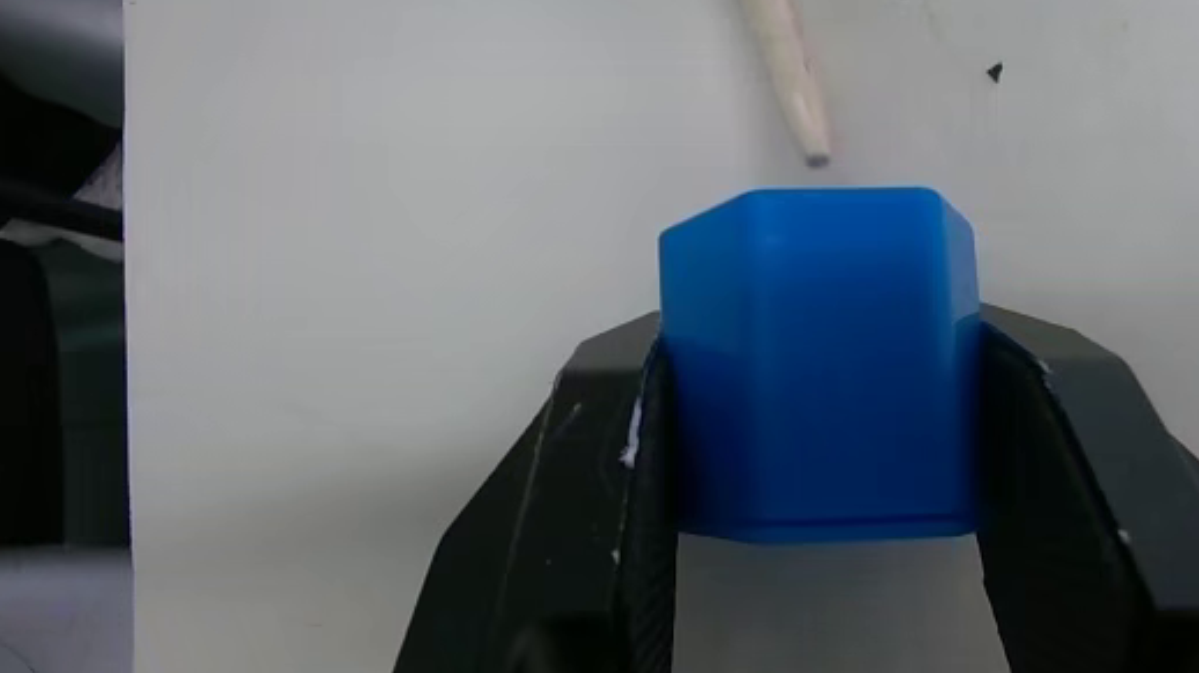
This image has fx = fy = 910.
1. the small blue plastic block near (822,357) how wide
Give it in metres. Return JSON.
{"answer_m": 0.028}
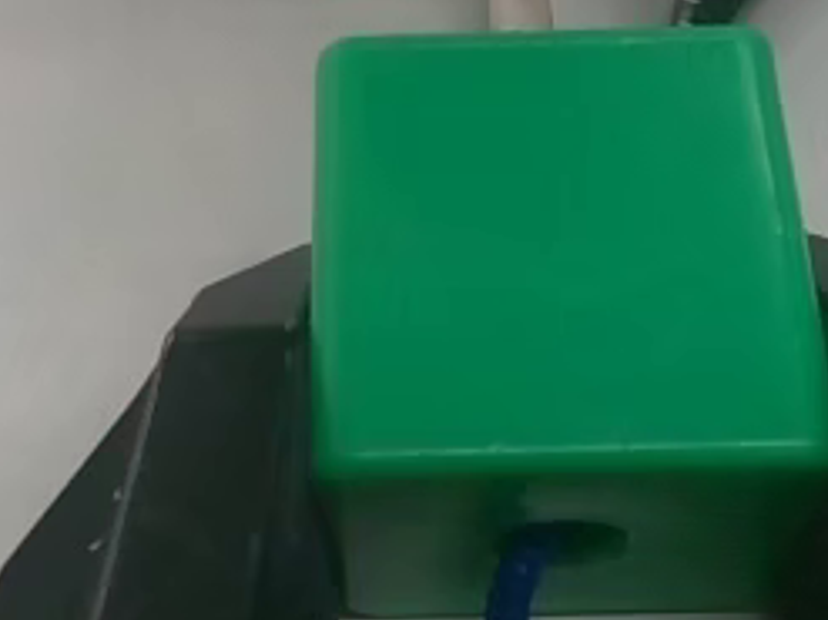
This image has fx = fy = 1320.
2. the green block near (571,310) how wide
Give it in metres. Return JSON.
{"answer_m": 0.029}
